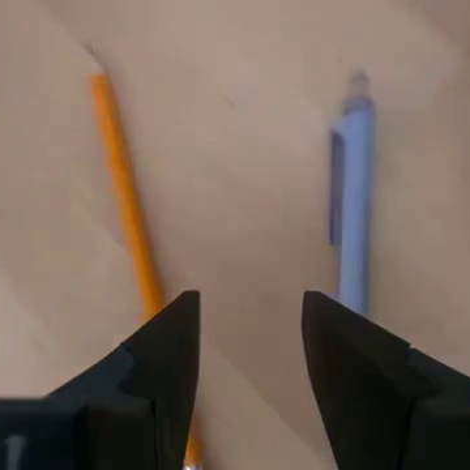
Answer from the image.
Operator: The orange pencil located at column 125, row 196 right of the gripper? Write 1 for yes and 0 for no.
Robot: 0
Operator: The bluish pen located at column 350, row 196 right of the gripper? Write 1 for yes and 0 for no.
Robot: 1
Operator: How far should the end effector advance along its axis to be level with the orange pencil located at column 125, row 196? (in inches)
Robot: Something like 2.8 inches.
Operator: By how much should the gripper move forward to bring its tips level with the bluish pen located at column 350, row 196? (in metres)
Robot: Around 0.053 metres to go.
